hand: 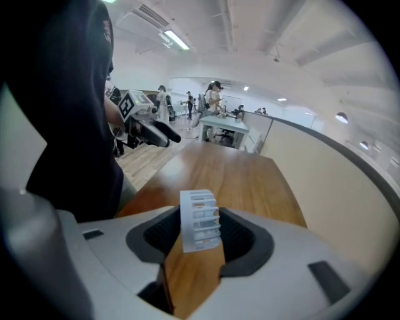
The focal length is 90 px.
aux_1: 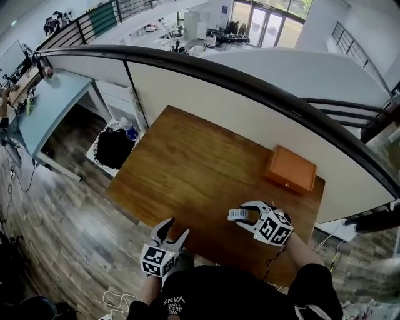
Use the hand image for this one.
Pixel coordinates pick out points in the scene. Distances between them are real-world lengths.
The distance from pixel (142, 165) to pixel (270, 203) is 5.6 ft.
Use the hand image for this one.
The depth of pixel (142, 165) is 4.7 ft.
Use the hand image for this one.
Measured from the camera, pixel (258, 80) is 8.5 ft away.
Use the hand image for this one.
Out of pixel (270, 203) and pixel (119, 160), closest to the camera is pixel (270, 203).
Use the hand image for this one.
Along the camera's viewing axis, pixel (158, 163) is 5.1 ft out.
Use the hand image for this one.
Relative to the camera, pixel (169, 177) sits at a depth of 1.1 ft.
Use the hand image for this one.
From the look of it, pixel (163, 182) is 1.0 ft from the camera.
